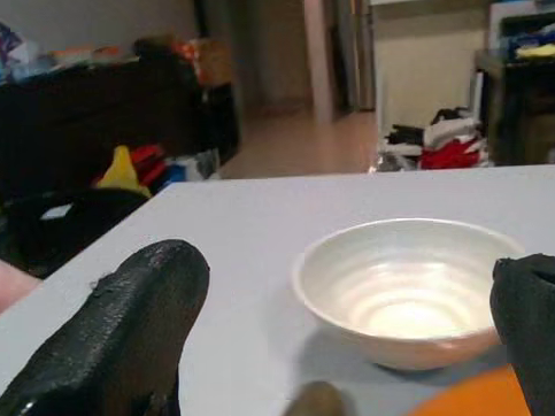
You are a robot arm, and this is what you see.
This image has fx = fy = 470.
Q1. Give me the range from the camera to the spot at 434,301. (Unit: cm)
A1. 34.8 centimeters

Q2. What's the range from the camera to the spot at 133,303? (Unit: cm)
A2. 7.2 centimeters

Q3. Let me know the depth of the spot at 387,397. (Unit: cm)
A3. 29.2 centimeters

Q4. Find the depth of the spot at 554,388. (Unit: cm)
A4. 7.3 centimeters

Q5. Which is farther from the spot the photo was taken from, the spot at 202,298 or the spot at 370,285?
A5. The spot at 370,285

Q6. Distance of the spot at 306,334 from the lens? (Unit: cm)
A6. 36.1 centimeters

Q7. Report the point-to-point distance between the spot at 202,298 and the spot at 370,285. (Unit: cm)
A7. 29.4 centimeters

